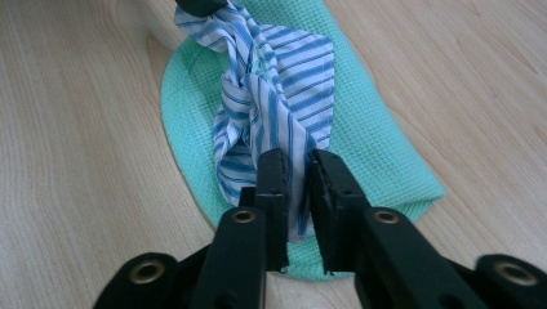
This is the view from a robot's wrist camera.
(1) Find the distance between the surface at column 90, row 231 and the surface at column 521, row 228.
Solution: approximately 24.3 cm
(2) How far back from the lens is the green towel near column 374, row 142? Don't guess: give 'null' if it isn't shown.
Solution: approximately 15.3 cm
